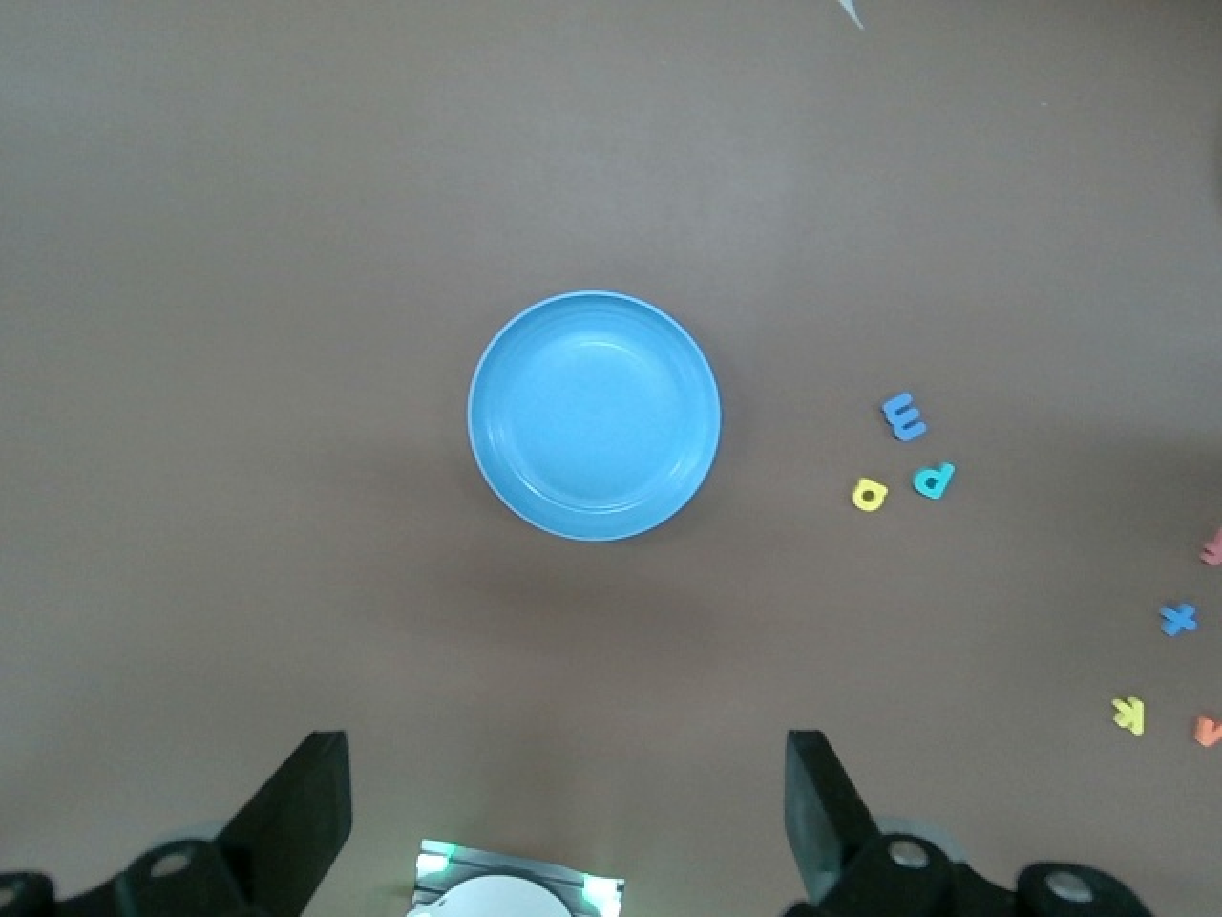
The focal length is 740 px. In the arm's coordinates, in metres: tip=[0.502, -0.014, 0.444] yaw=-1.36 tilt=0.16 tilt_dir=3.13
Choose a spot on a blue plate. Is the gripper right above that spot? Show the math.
Blue plate: pixel (592, 409)
Spot straight below the gripper: (622, 412)
Offset right in the image ≈ -0.024 m
Offset up in the image ≈ 0.002 m
Image right, in the arm's axes = (cos(yaw), sin(yaw)) = (cos(-1.36), sin(-1.36)) = (0.209, -0.978)
Image up, in the arm's axes = (-sin(yaw), cos(yaw)) = (0.978, 0.209)
Move = offset right × image right + offset up × image up = -0.024 × (0.209, -0.978) + 0.002 × (0.978, 0.209) = (-0.003, 0.024) m
New position = tip + move = (0.502, -0.014) + (-0.003, 0.024) = (0.499, 0.010) m
Distance to move = √((-0.003)² + 0.024²) = 0.024 m
Lined up (within 0.02 m)? 0.024 ≥ 0.02, so no
